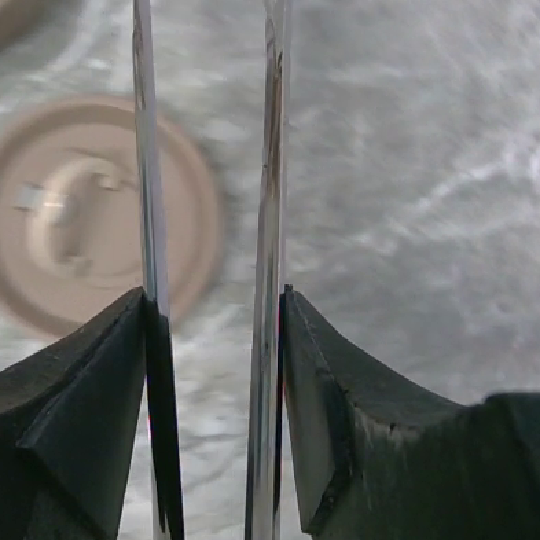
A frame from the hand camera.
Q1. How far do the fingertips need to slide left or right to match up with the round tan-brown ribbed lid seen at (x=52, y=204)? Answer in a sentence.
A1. The left-right offset of the round tan-brown ribbed lid seen at (x=52, y=204) with respect to the end effector is 7.6 cm to the left.

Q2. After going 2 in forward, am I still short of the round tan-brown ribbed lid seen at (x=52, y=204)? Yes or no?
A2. Yes

